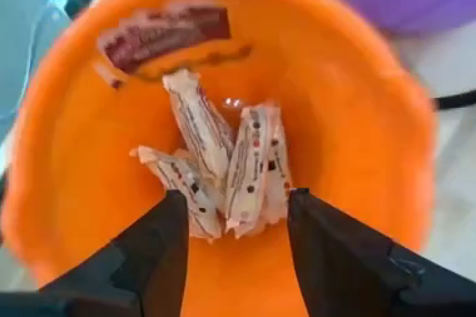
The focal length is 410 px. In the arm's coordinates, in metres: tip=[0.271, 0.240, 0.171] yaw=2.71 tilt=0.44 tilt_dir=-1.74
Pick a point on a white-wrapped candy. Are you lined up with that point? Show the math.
White-wrapped candy: at (172, 169)
Where the gripper would land: (249, 185)
Gap right in the image ≈ -0.049 m
Gap up in the image ≈ 0.011 m
Image right, in the arm's axes = (cos(yaw), sin(yaw)) = (cos(2.71), sin(2.71)) = (-0.908, 0.418)
Image up, in the arm's axes = (-sin(yaw), cos(yaw)) = (-0.418, -0.908)
Move = gap right × image right + gap up × image up = -0.049 × (-0.908, 0.418) + 0.011 × (-0.418, -0.908) = (0.040, -0.030) m
New position = tip + move = (0.271, 0.240) + (0.040, -0.030) = (0.311, 0.210) m
Length of the move = √(0.040² + (-0.030)²) = 0.050 m
Lined up (within 0.02 m)? 0.050 ≥ 0.02, so no
